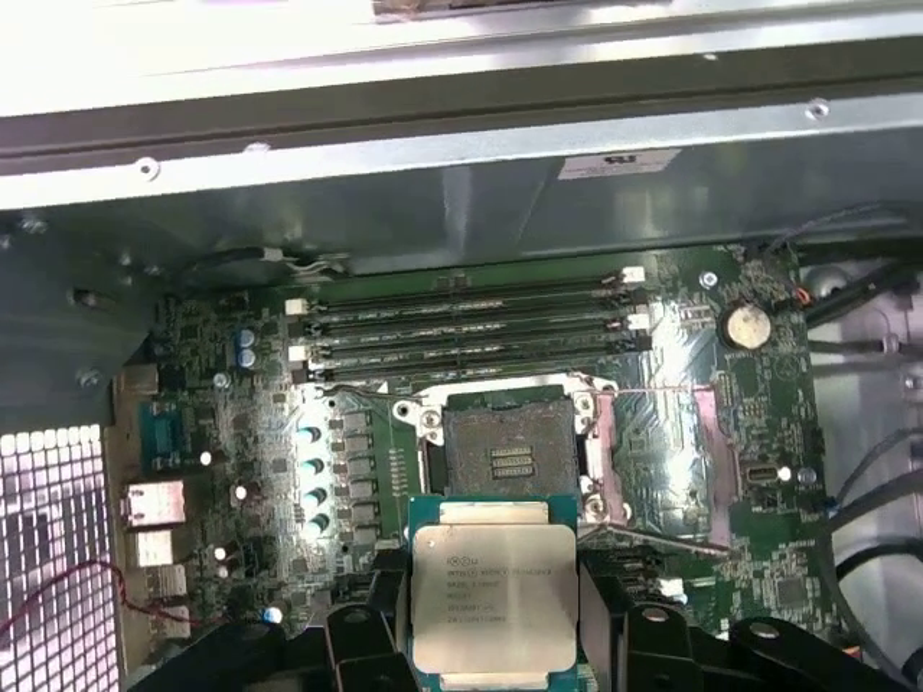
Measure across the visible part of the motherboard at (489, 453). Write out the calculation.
Real span ≈ 30.4 cm
Edges: (142, 472), (821, 436)
Apparent span = √((821 - 142)² + (472 - 436)²) = 680 px
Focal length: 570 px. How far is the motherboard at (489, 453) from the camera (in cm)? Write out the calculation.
Depth = focal length · real span / apparent span = 570 · 30.4 / 680 = 25.5 cm
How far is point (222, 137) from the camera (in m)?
0.12
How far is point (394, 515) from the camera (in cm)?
26.1
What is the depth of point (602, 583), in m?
0.12
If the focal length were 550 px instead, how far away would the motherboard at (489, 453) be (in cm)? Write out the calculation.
Depth = focal length · real span / apparent span = 550 · 30.4 / 680 = 24.6 cm
